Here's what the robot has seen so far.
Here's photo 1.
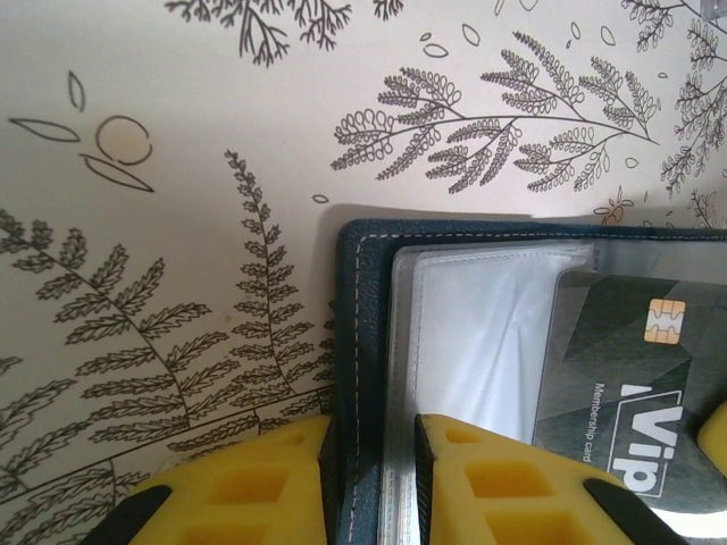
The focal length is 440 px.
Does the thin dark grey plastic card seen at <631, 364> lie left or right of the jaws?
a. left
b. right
b

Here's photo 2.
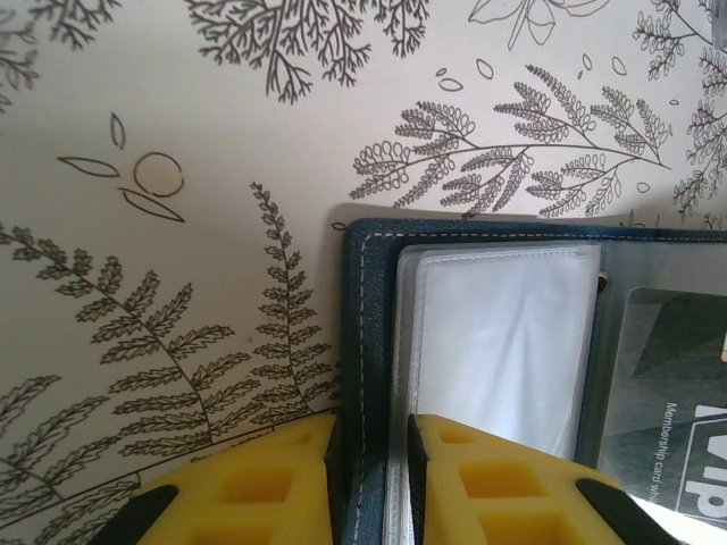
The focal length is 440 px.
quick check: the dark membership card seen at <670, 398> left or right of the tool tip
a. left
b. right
b

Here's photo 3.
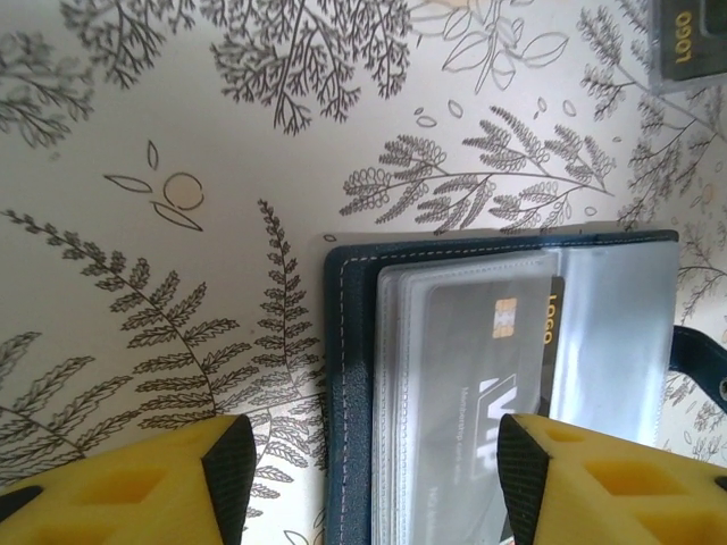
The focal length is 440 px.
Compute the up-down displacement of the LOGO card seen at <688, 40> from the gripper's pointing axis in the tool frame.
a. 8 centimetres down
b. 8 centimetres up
b

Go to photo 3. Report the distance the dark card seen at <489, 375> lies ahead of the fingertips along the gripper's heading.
3 centimetres

